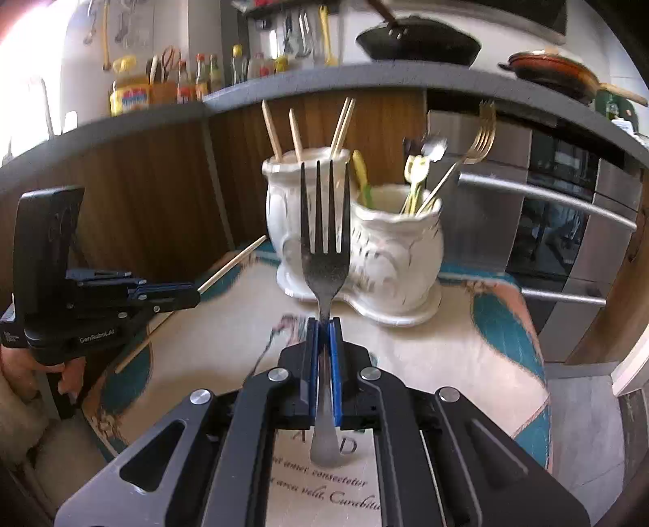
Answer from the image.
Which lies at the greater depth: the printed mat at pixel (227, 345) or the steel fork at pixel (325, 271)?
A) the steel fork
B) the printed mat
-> B) the printed mat
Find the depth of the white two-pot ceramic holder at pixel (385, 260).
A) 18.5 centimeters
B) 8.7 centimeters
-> A) 18.5 centimeters
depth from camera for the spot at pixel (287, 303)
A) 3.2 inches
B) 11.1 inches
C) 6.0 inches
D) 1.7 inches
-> B) 11.1 inches
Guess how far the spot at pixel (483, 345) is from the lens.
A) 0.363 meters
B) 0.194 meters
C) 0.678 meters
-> B) 0.194 meters
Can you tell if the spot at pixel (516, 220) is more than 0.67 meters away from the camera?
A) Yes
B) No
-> B) No
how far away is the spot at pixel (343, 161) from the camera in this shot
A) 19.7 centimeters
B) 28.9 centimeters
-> A) 19.7 centimeters
